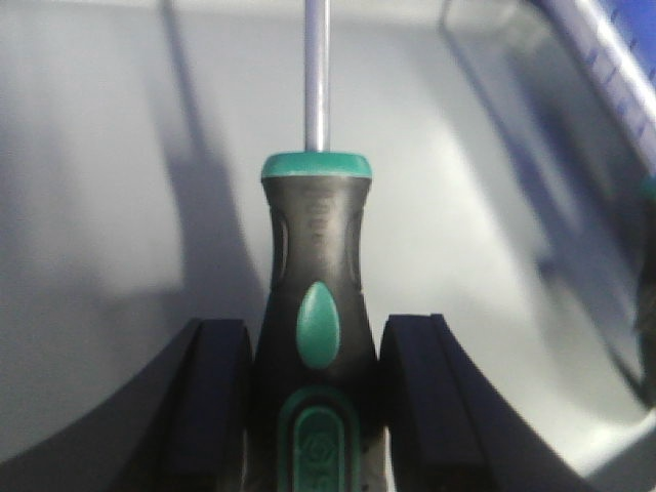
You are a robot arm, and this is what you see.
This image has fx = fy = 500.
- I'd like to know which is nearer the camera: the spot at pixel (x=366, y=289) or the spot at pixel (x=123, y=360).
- the spot at pixel (x=123, y=360)
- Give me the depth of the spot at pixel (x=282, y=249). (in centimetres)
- 10.4 centimetres
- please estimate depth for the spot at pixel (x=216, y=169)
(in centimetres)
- 18.0 centimetres
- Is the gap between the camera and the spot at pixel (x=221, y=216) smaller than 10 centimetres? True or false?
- false
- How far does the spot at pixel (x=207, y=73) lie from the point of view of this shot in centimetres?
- 19.6 centimetres
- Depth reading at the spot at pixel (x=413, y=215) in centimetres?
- 21.2 centimetres
